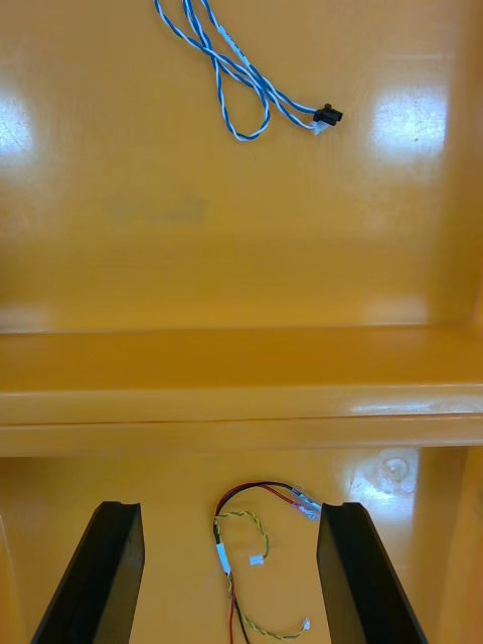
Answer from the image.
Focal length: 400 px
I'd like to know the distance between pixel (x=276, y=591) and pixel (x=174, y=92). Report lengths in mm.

320 millimetres.

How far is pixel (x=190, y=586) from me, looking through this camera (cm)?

27.7 centimetres.

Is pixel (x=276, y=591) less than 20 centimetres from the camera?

No.

